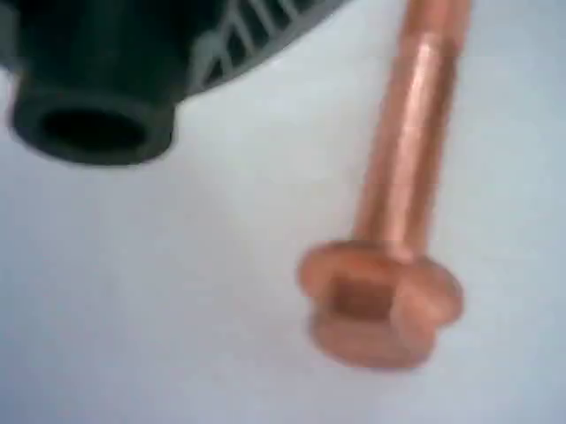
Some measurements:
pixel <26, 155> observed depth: 14.7 cm.
